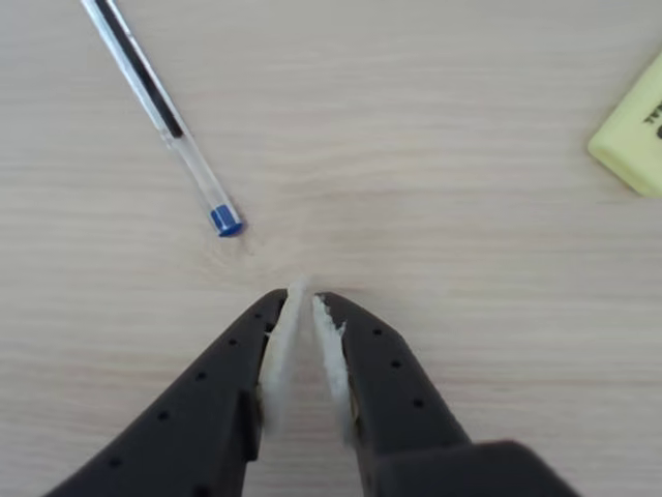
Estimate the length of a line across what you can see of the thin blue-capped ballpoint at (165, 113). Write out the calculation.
Real size ≈ 1.0 cm
Endpoints: (152, 121), (175, 108)
Size in the image = √((175 − 152)² + (121 − 108)²) = 26 px
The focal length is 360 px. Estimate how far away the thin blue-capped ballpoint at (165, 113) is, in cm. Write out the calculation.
Depth = focal length × real size / size in the image = 360 × 1.0 / 26 = 13.8 cm
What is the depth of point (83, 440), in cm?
13.1
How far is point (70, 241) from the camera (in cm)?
13.7
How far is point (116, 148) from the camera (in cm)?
13.7
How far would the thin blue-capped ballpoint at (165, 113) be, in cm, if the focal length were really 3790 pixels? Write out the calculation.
Depth = focal length × real size / size in the image = 3790 × 1.0 / 26 = 145.8 cm
